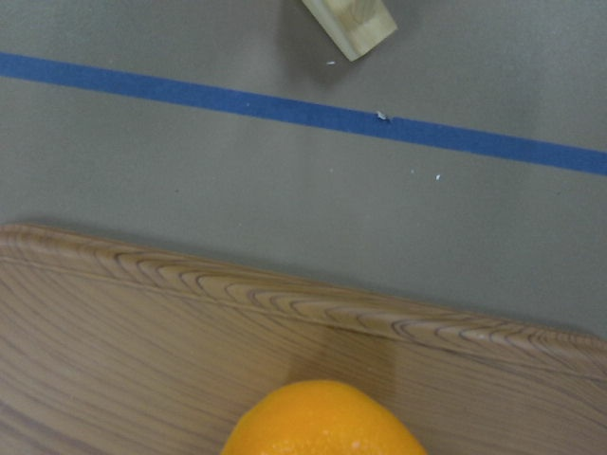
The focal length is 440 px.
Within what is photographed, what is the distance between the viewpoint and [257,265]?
0.191 meters

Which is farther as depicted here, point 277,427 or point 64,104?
point 64,104

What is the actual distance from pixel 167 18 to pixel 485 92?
141 millimetres

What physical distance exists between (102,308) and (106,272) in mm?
14

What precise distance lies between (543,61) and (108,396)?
0.757 ft

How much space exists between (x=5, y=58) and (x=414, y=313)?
206 mm

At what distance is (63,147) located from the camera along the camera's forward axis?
0.190 metres

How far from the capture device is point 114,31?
19.0cm

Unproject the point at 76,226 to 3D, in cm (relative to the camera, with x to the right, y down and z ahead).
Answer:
(-9.8, -0.1, 19.0)

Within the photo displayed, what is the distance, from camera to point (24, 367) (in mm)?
176

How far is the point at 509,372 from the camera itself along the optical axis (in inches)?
7.02

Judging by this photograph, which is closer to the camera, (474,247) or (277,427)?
(277,427)

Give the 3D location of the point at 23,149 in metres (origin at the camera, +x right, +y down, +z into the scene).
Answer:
(-0.121, -0.035, 0.190)

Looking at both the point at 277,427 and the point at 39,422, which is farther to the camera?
the point at 39,422

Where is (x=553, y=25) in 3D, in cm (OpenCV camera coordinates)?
(10.9, -8.9, 19.1)

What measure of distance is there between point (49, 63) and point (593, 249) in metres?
0.250

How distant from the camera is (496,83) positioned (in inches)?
7.51

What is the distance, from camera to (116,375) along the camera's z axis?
6.93 inches

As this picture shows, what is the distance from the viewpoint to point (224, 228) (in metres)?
0.191

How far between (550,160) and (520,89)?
0.034m

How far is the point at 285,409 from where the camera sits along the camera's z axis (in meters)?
0.137
